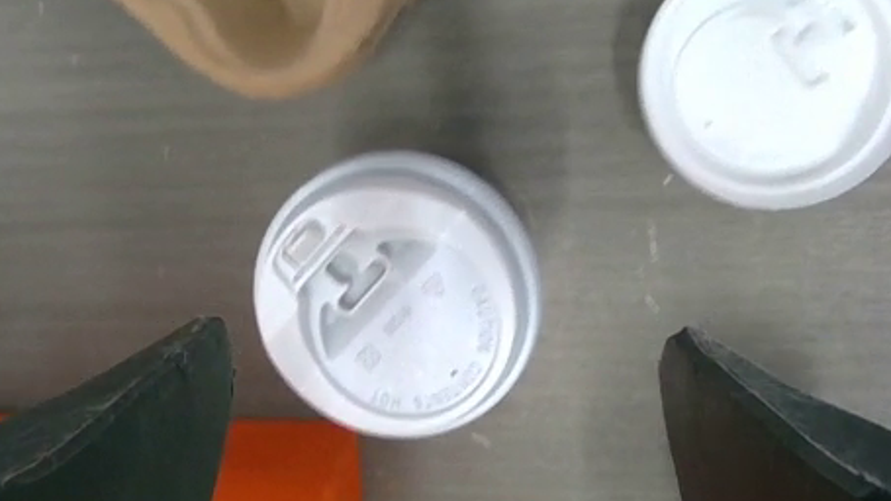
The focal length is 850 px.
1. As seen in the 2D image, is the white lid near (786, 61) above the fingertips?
Yes
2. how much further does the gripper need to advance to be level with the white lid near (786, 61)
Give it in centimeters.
Around 16.0cm
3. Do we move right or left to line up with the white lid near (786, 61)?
Right
